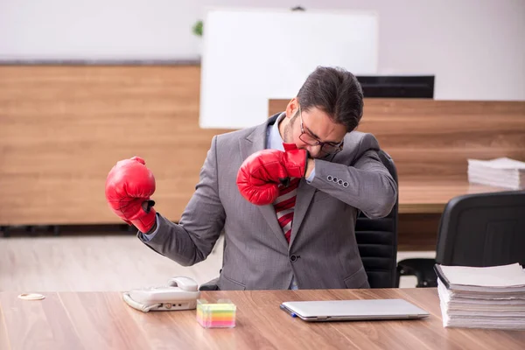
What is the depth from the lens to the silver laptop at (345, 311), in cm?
324.2
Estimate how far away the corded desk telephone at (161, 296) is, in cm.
321.9
